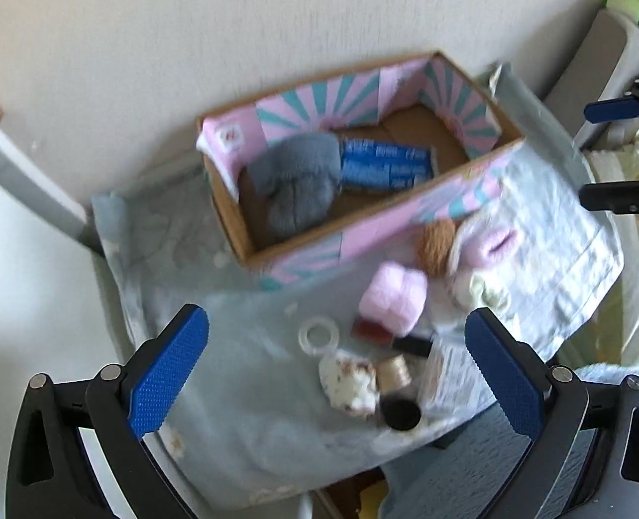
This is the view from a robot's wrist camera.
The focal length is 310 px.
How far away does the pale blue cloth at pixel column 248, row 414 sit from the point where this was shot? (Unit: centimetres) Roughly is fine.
The pale blue cloth at pixel column 248, row 414 sits about 30 cm away.
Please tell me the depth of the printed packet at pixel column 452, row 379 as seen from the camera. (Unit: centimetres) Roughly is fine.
Roughly 28 cm from the viewpoint.
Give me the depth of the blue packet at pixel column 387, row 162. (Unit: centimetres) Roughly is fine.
34 cm.
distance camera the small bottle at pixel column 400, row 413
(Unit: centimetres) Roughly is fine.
Roughly 28 cm.
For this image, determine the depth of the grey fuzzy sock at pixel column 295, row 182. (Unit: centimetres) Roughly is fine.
Around 30 cm.
